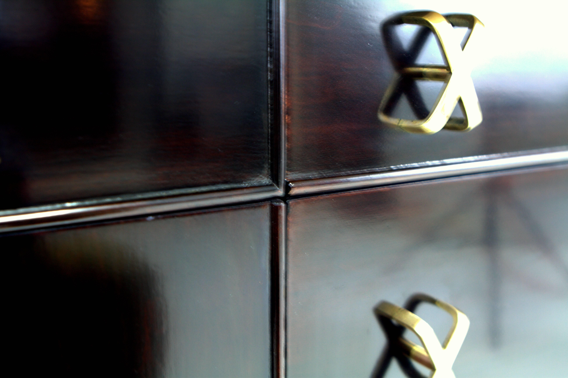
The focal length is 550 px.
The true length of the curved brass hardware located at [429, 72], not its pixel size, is 0.070 m.
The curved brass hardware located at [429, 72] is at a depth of 0.328 m.
